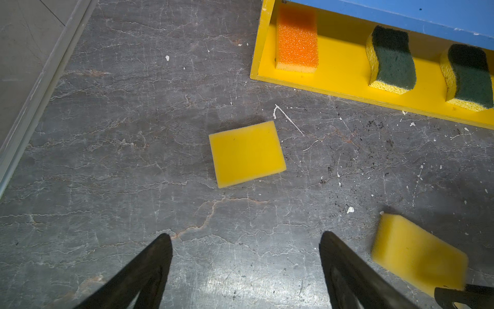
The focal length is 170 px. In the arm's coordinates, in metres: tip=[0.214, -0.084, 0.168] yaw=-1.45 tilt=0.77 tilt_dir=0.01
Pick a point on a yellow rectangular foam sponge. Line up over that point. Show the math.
Yellow rectangular foam sponge: pixel (246, 149)
Spot straight below the gripper: (233, 220)
Offset right in the picture ≈ 0.015 m
Offset up in the picture ≈ 0.089 m
Picture right, in the arm's axes = (cos(yaw), sin(yaw)) = (cos(-1.45), sin(-1.45)) = (0.121, -0.993)
Picture up, in the arm's axes = (-sin(yaw), cos(yaw)) = (0.993, 0.121)
Move = offset right * picture right + offset up * picture up = 0.015 * (0.121, -0.993) + 0.089 * (0.993, 0.121) = (0.090, -0.004) m
Target = tip + move = (0.214, -0.084) + (0.090, -0.004) = (0.304, -0.088) m
Length of the move = sqrt(0.090^2 + (-0.004)^2) = 0.090 m
Lined up before the move (within 0.02 m)? 0.090 >= 0.02, so no
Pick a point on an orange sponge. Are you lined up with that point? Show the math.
Orange sponge: pixel (297, 57)
Spot straight below the gripper: (233, 220)
Offset right in the picture ≈ 0.101 m
Offset up in the picture ≈ 0.237 m
Picture right, in the arm's axes = (cos(yaw), sin(yaw)) = (cos(-1.45), sin(-1.45)) = (0.121, -0.993)
Picture up, in the arm's axes = (-sin(yaw), cos(yaw)) = (0.993, 0.121)
Move = offset right * picture right + offset up * picture up = 0.101 * (0.121, -0.993) + 0.237 * (0.993, 0.121) = (0.248, -0.072) m
Target = tip + move = (0.214, -0.084) + (0.248, -0.072) = (0.462, -0.156) m
Length of the move = sqrt(0.248^2 + (-0.072)^2) = 0.258 m
Lined up (within 0.02 m)? 0.258 >= 0.02, so no
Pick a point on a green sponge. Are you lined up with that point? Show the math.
Green sponge: pixel (393, 77)
Spot straight below the gripper: (233, 220)
Offset right in the picture ≈ 0.266 m
Offset up in the picture ≈ 0.208 m
Picture right, in the arm's axes = (cos(yaw), sin(yaw)) = (cos(-1.45), sin(-1.45)) = (0.121, -0.993)
Picture up, in the arm's axes = (-sin(yaw), cos(yaw)) = (0.993, 0.121)
Move = offset right * picture right + offset up * picture up = 0.266 * (0.121, -0.993) + 0.208 * (0.993, 0.121) = (0.239, -0.239) m
Target = tip + move = (0.214, -0.084) + (0.239, -0.239) = (0.453, -0.323) m
Length of the move = sqrt(0.239^2 + (-0.239)^2) = 0.338 m
Lined up (within 0.02 m)? 0.338 >= 0.02, so no
